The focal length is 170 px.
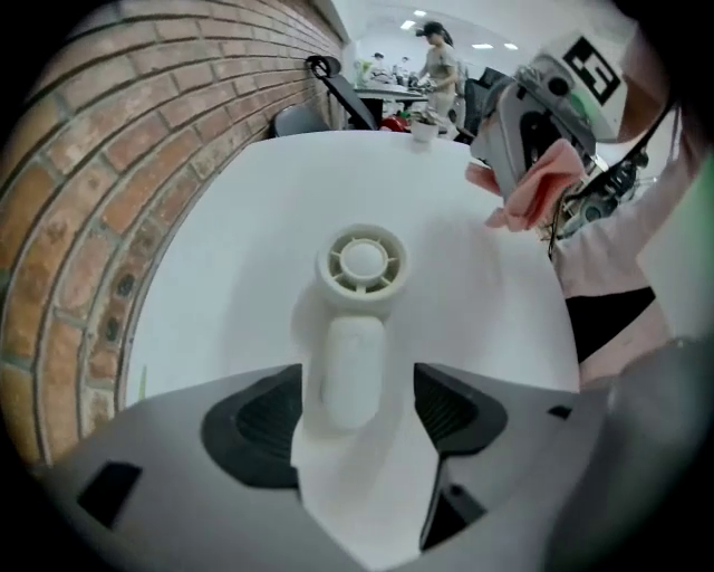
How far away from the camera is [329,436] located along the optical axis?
10.0 cm

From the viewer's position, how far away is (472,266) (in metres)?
0.160

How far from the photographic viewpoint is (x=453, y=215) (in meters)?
0.192

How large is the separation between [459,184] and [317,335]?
11.62 inches

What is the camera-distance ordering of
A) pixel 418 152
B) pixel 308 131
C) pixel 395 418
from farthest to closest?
pixel 308 131 > pixel 418 152 > pixel 395 418

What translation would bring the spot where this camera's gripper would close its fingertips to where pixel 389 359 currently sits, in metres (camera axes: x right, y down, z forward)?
(0.018, 0.007, 0.016)

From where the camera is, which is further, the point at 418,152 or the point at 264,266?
the point at 418,152

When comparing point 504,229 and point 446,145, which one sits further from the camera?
point 446,145

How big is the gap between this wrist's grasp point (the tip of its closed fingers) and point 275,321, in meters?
0.089

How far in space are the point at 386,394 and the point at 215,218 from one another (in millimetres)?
310

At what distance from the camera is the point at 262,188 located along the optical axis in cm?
22.3

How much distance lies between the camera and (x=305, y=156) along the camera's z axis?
0.857ft

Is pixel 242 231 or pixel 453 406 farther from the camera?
pixel 242 231

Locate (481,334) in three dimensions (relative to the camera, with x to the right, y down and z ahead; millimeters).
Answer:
(114, 47, 130)

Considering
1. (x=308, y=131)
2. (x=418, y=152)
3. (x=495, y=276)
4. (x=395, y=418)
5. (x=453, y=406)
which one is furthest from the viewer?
(x=308, y=131)

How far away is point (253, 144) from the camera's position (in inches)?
12.57

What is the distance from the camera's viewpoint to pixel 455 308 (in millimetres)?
141

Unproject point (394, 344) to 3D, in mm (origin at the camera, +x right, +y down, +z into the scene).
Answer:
(30, 50, 130)

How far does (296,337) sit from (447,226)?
205 mm

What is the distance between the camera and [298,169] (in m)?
0.242

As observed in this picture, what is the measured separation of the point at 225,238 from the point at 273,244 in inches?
3.06

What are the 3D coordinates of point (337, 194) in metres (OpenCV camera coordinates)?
(-0.027, -0.118, 0.207)

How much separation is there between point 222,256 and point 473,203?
0.345 metres

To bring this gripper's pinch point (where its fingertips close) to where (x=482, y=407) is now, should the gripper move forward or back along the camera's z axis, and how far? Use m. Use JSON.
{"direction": "back", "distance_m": 0.071}

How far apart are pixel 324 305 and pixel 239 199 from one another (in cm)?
22.8

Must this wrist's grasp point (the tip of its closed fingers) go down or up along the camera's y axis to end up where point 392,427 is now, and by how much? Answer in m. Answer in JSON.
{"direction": "down", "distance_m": 0.056}

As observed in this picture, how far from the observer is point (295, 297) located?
14.8 centimetres
